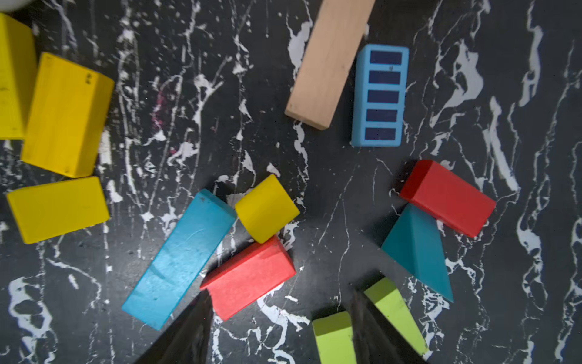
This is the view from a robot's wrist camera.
In gripper-forward terms, how far away is the short yellow block at (71, 99) from the tips? I need it in millimetres. Number only.
59
Tell me how far into the scene the small rounded yellow wooden block at (265, 209) sits, measured from the camera. I need it in millimetres. Number only.
121
how much do i slide the jaws over and up or down so they're lined up on the small rounded yellow wooden block at (265, 209)
I need it in millimetres. Number only. Use signs: + is right and down.
-11, -22
how far left-right is the small blue block at (205, 224) relative to the hand
I need it in millimetres. Number only. Use signs: + is right.
-50
